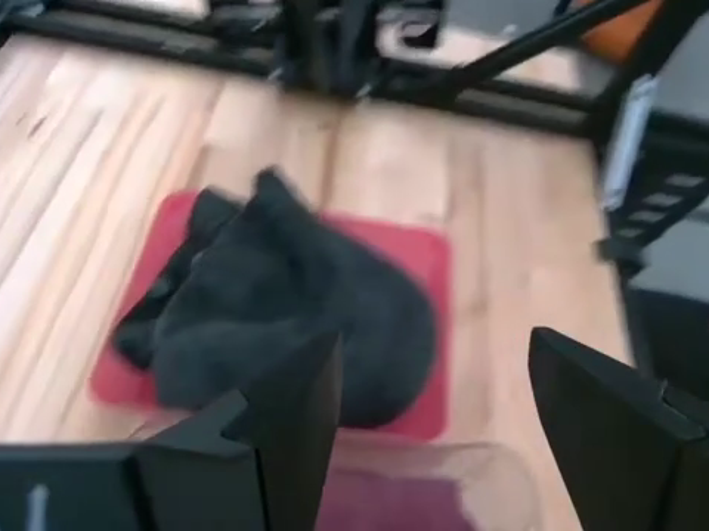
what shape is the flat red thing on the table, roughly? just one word rectangular
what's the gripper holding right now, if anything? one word nothing
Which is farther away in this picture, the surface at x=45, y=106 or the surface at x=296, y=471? the surface at x=45, y=106
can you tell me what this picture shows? a blurry view past dark gripper fingers of a light wooden table with a crumpled dark cloth on a flat red mat or tray, a see-through container in front and black metal framing behind.
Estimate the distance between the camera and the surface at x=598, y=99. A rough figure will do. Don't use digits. fifty-eight centimetres
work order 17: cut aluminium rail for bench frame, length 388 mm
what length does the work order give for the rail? the work order says to cut the rail to 388 mm.
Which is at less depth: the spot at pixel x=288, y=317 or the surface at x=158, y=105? the spot at pixel x=288, y=317
